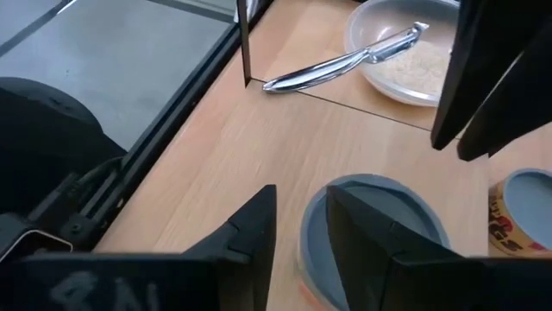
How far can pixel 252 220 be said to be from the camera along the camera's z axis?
74mm

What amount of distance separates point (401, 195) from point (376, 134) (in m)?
0.09

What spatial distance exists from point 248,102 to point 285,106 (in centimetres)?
3.1

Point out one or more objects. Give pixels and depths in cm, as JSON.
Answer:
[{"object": "utensil", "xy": [354, 60], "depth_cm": 24.0}]

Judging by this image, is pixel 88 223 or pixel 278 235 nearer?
pixel 278 235

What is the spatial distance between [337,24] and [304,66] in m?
0.09

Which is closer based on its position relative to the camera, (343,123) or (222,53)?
(343,123)

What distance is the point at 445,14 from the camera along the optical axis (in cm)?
30.3

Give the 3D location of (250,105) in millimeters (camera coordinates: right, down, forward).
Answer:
(-20, -41, 233)

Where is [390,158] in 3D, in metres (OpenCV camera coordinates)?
(0.085, 0.002, 0.205)

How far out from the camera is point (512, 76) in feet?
0.33

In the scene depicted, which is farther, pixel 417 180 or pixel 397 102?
pixel 397 102

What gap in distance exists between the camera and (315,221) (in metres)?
0.13

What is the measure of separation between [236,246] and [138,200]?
21.5 cm

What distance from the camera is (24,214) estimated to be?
18.1 cm

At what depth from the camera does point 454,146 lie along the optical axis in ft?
0.69

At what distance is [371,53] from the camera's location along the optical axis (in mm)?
247

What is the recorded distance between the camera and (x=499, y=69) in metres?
0.09
